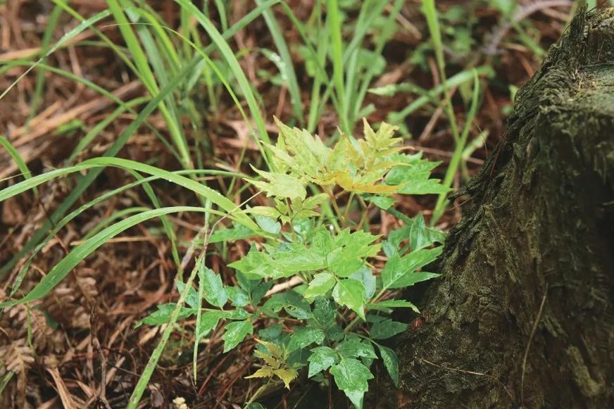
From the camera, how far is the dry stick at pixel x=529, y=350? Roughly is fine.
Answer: Its depth is about 49cm.
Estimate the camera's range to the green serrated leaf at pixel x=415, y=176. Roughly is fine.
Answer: 57cm, roughly.
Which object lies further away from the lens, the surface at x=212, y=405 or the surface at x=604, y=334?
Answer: the surface at x=212, y=405
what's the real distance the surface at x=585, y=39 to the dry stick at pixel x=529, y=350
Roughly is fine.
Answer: Straight line: 20cm.
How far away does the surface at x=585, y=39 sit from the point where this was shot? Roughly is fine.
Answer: That's 52cm.
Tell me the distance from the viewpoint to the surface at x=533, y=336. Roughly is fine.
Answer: The camera is 48cm from the surface at x=533, y=336.
